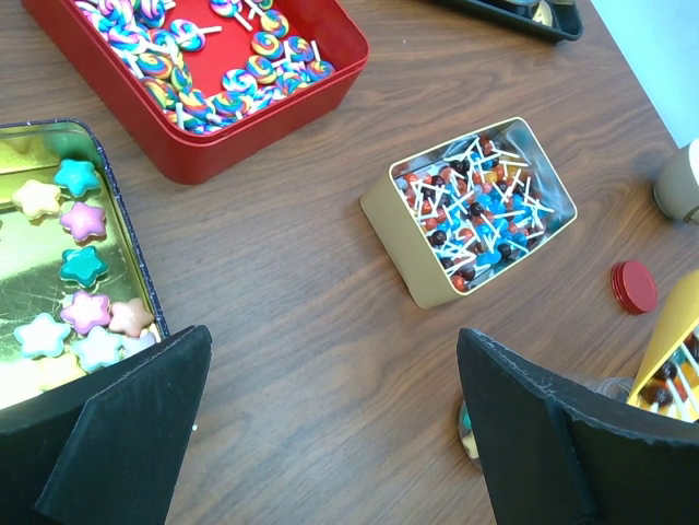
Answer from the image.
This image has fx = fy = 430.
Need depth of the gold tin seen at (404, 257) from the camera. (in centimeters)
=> Its depth is about 34.2cm.
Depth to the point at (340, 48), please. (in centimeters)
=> Depth: 36.1cm.
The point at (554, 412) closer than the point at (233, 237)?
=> Yes
